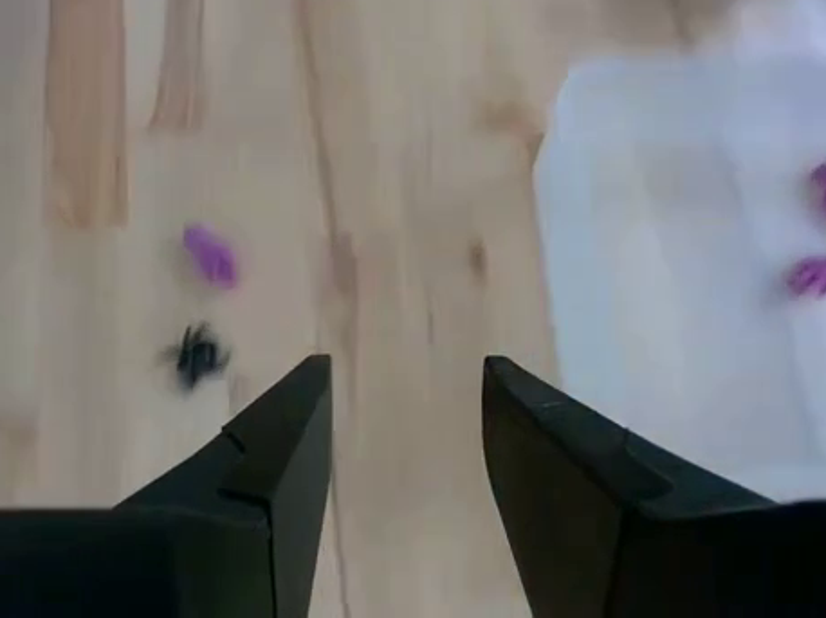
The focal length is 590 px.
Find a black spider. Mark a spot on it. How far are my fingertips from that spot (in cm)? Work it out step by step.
Where the fingertips would meet: at (416, 391), depth ~ 10.9 cm
Black spider: at (199, 352), depth ~ 27.6 cm
Ahead = object depth - fingertip depth = 27.6 - 10.9 = 16.7 cm
Right of the fingertips ~ -8.6 cm
Down from the fingertips ~ 1.0 cm
Total distance = sqrt(ahead**2 + right**2 + down**2) = sqrt(16.7**2 + (-8.6)**2 + 1.0**2) = 18.8 cm
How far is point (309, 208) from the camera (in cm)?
29.6
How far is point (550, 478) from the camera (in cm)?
7.7
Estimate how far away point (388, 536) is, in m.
0.260
